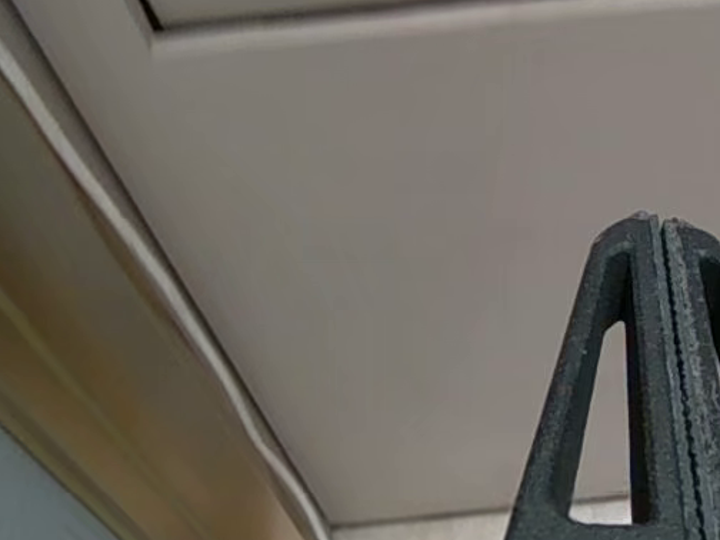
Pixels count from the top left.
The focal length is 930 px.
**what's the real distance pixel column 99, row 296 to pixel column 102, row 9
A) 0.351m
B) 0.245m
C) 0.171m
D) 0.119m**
C)

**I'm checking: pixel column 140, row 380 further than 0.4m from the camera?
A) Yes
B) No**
A)

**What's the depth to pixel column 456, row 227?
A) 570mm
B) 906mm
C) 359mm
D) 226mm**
A)

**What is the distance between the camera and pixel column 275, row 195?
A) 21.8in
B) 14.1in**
A)

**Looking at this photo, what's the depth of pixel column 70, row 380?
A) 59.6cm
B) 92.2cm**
A)

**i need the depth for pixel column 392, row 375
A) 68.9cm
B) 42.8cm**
A)

